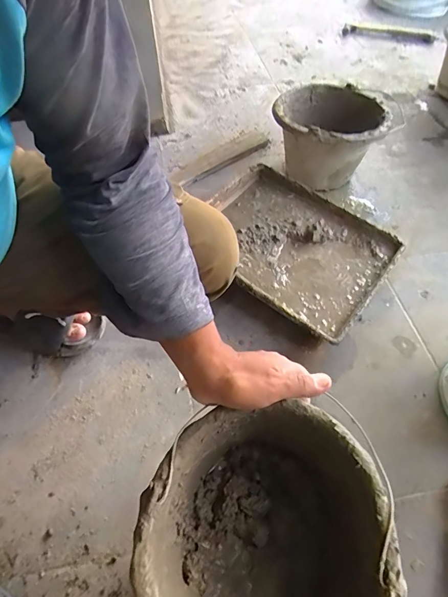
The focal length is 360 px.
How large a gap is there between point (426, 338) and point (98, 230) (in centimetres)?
55.6

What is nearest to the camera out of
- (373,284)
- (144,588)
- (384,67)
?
(144,588)

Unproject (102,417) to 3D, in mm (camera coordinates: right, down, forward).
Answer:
(-185, 182, 554)

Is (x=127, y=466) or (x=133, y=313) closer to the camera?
(x=133, y=313)

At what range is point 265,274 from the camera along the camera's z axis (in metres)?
0.667

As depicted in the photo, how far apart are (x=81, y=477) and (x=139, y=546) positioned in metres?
0.225

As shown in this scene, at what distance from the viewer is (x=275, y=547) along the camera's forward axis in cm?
41.4

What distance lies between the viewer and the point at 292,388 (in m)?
0.339

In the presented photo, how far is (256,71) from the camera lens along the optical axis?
1254 millimetres

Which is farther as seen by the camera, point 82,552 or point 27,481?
point 27,481

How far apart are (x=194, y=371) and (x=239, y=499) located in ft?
0.614

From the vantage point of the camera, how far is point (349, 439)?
345 mm

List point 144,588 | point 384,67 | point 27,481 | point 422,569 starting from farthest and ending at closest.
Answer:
point 384,67
point 27,481
point 422,569
point 144,588

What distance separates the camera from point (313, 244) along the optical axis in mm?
722

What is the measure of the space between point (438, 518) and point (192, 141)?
966 mm

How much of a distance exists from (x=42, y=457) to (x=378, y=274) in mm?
627

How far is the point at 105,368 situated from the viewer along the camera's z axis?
60.4 cm

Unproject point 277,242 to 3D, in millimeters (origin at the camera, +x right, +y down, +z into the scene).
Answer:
(106, -110, 714)

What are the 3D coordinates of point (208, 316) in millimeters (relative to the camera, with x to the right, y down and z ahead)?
(-15, 17, 349)

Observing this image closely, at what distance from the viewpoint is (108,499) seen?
1.606 ft

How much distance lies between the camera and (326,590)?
1.234ft

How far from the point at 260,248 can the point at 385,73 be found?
36.56 inches

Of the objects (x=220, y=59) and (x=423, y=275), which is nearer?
(x=423, y=275)
